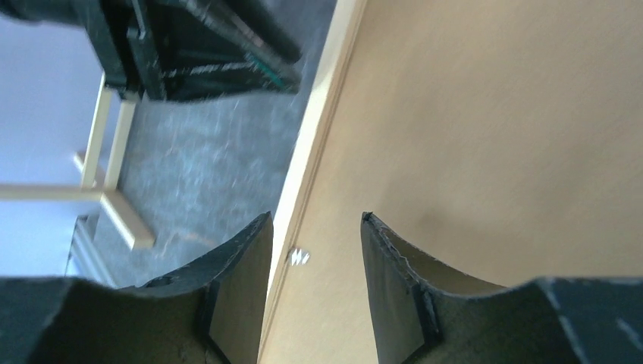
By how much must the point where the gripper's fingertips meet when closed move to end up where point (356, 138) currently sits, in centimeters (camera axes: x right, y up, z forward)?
(2.5, 4.5, 5.5)

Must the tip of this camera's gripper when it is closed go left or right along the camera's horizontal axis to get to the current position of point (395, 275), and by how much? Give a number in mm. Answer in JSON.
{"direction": "right", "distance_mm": 20}

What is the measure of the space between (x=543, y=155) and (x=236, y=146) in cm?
23.2

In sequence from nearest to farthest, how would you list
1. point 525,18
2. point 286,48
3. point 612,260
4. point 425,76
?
point 612,260 → point 525,18 → point 425,76 → point 286,48

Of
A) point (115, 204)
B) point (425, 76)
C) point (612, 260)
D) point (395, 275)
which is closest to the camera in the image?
point (395, 275)

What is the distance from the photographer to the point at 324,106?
0.21 metres

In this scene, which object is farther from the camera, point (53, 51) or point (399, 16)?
point (53, 51)

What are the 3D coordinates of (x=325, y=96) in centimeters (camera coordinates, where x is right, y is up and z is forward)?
(0.4, 5.5, 20.7)

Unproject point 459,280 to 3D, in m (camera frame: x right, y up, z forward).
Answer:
(0.032, -0.022, 0.074)

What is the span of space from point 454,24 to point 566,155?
8.8 cm

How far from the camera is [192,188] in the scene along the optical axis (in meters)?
0.34

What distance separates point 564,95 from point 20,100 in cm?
60.4

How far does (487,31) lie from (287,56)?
11.5 centimetres

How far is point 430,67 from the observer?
180mm

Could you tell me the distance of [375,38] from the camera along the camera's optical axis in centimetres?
20.2

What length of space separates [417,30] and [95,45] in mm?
164

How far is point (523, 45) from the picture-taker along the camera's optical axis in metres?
0.15

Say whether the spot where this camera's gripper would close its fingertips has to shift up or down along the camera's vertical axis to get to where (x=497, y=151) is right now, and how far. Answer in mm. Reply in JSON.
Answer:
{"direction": "up", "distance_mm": 32}

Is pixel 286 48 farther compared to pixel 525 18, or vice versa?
pixel 286 48

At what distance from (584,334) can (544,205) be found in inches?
5.31

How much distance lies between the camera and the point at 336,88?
21.2cm

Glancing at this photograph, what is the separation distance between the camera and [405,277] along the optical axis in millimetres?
77

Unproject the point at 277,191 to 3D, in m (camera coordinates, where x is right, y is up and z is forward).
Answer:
(-0.034, -0.006, 0.259)

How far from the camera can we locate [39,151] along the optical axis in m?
0.49

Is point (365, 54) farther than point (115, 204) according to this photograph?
No

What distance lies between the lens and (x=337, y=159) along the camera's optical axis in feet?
0.69

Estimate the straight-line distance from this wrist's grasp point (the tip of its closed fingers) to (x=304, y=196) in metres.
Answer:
0.07
